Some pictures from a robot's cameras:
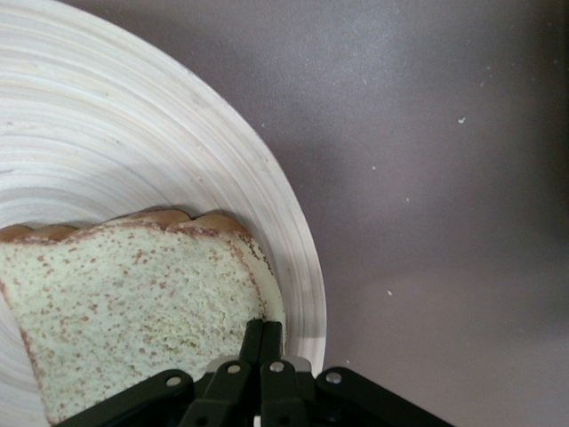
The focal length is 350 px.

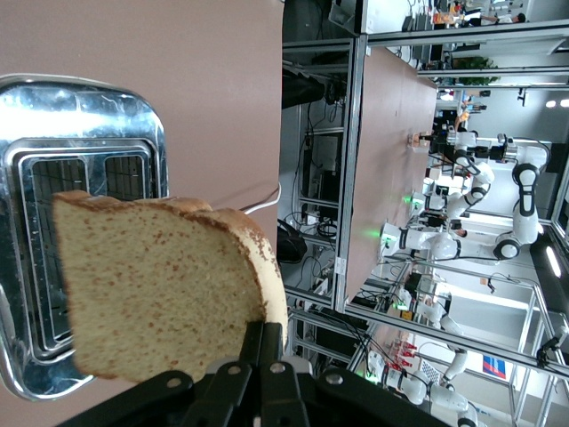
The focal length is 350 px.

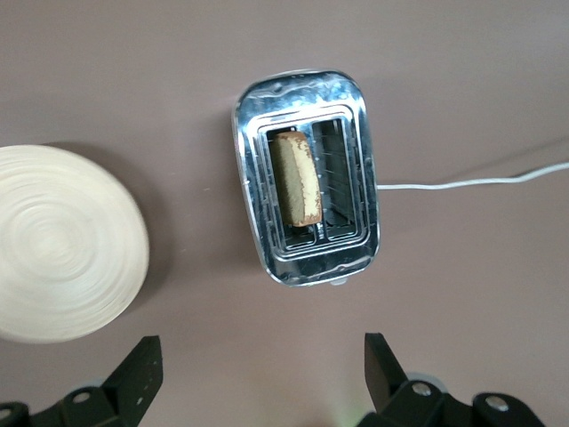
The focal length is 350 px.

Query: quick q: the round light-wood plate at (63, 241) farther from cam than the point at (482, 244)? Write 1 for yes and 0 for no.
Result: 0
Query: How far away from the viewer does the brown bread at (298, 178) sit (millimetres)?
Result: The brown bread at (298, 178) sits 377mm from the camera.
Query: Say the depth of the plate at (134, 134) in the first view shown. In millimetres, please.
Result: From the lens, the plate at (134, 134) in the first view shown is about 159mm away.
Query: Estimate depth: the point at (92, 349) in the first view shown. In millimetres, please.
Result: The distance between the lens and the point at (92, 349) in the first view shown is 169mm.
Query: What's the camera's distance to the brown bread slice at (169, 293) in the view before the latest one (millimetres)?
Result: Measured from the camera, the brown bread slice at (169, 293) in the view before the latest one is 173mm away.
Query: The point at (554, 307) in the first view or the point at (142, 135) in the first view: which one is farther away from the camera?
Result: Ranking the point at (554, 307) in the first view and the point at (142, 135) in the first view by depth, the farther comes out as the point at (554, 307) in the first view.
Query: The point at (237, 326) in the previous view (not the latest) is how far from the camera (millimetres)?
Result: The distance from the camera to the point at (237, 326) in the previous view (not the latest) is 161mm.
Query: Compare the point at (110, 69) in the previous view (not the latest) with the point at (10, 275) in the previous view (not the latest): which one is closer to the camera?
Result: Comparing the point at (110, 69) in the previous view (not the latest) with the point at (10, 275) in the previous view (not the latest), the nearer to the camera is the point at (10, 275) in the previous view (not the latest).
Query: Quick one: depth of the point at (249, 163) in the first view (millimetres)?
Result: The point at (249, 163) in the first view appears at a camera distance of 151mm.
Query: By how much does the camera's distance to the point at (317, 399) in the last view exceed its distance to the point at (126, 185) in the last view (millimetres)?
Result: From the viewpoint, the point at (317, 399) in the last view is farther than the point at (126, 185) in the last view by approximately 124mm.
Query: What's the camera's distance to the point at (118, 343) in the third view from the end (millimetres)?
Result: The point at (118, 343) in the third view from the end lies at roughly 169mm from the camera.
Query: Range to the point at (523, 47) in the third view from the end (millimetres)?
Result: The point at (523, 47) in the third view from the end has a depth from the camera of 180mm.
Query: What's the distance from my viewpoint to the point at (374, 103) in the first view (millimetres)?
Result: The estimated depth of the point at (374, 103) in the first view from the camera is 185mm.
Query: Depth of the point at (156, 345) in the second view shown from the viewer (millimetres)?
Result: The image puts the point at (156, 345) in the second view shown at a depth of 179mm.
